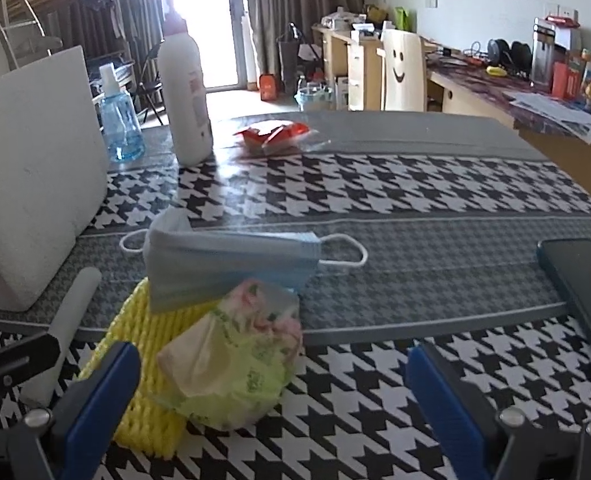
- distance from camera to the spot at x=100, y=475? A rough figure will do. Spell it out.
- Eleven centimetres
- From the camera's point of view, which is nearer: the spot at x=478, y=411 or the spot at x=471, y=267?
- The spot at x=478, y=411
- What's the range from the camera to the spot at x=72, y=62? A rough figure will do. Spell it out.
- Twenty-two centimetres
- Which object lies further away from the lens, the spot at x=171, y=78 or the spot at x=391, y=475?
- The spot at x=171, y=78
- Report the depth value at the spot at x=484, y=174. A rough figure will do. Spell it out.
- Thirty-three centimetres
